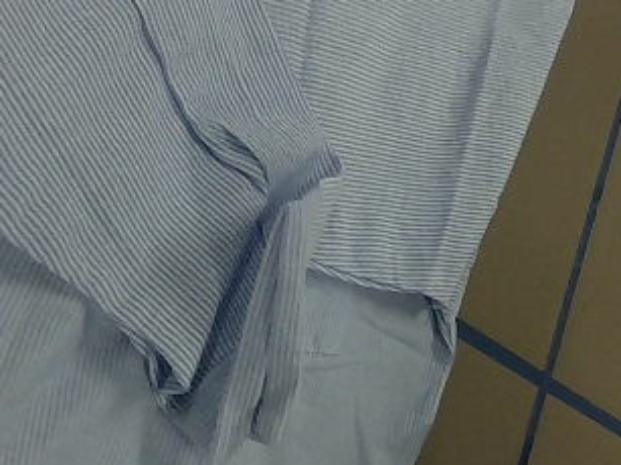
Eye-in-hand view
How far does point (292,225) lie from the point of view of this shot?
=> Relative to the camera, point (292,225) sits at a depth of 34.7 cm.
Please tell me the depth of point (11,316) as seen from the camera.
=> Point (11,316) sits 33.0 cm from the camera.
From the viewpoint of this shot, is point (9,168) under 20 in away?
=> Yes
